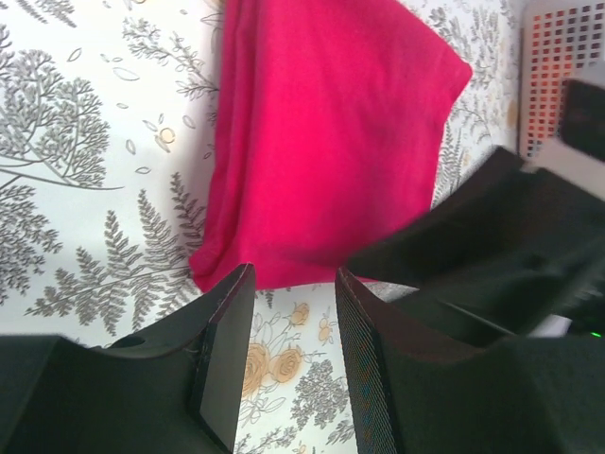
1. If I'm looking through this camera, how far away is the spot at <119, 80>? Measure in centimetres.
Estimated at 16.4 cm.
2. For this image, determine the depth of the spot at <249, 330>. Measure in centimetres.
That's 13.3 cm.
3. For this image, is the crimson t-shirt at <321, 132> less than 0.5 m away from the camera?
Yes
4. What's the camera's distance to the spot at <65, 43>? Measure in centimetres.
Estimated at 14.7 cm.
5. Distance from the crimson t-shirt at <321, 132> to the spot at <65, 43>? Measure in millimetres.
Roughly 133 mm in a straight line.
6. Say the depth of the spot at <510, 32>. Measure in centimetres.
48.2 cm or so.
